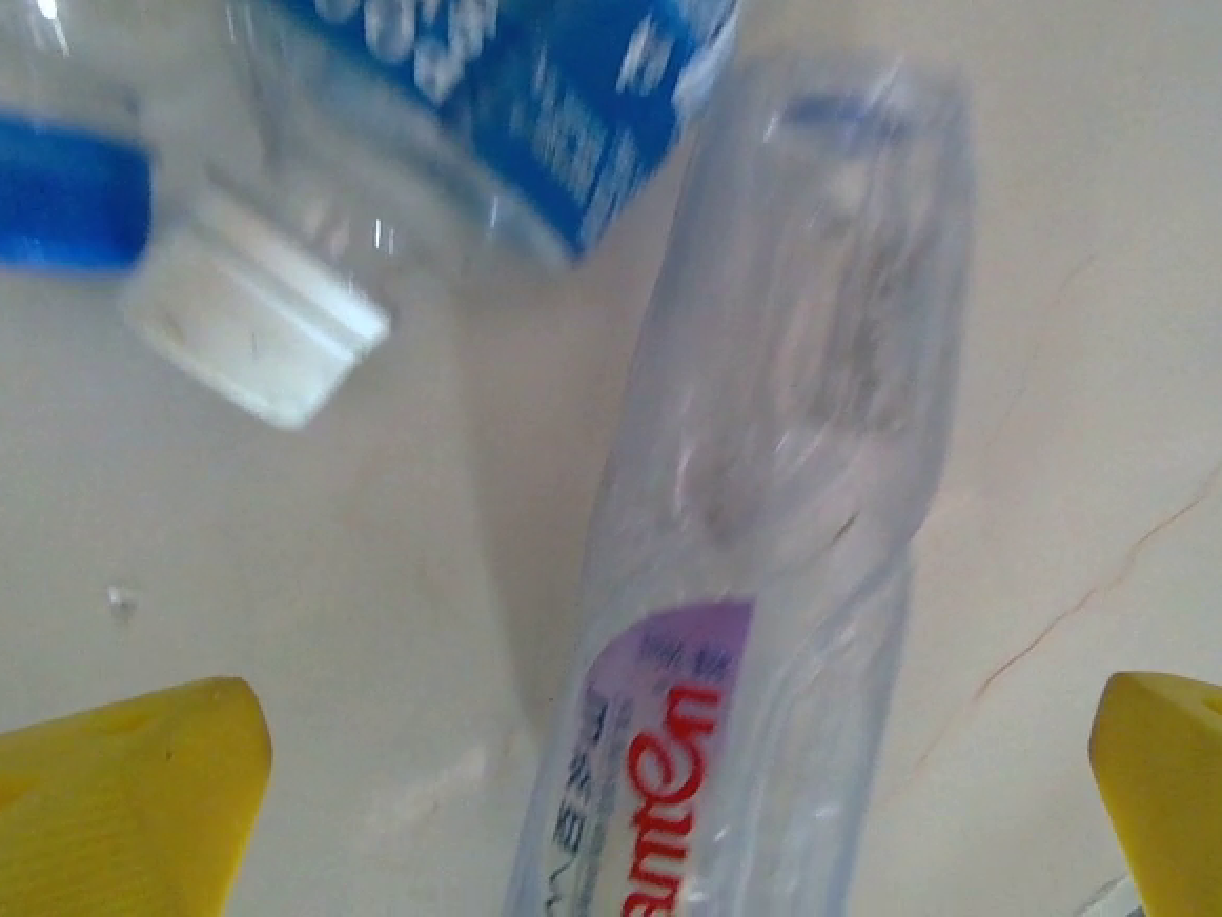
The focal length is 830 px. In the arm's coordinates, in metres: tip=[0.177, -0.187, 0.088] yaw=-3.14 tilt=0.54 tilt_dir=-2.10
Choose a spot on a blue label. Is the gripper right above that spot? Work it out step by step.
Blue label: at (562, 34)
Spot straight below the gripper: (616, 648)
Gap right in the picture ≈ -0.011 m
Gap up in the picture ≈ 0.081 m
Picture right, in the arm's axes = (cos(yaw), sin(yaw)) = (cos(-3.14), sin(-3.14)) = (-1.000, -0.002)
Picture up, in the arm's axes = (-sin(yaw), cos(yaw)) = (0.002, -1.000)
Move = gap right × picture right + gap up × picture up = -0.011 × (-1.000, -0.002) + 0.081 × (0.002, -1.000) = (0.011, -0.081) m
Target = tip + move = (0.177, -0.187) + (0.011, -0.081) = (0.188, -0.268) m
Length of the move = √(0.011² + (-0.081)²) = 0.082 m
Lined up (within 0.02 m)? 0.082 ≥ 0.02, so no
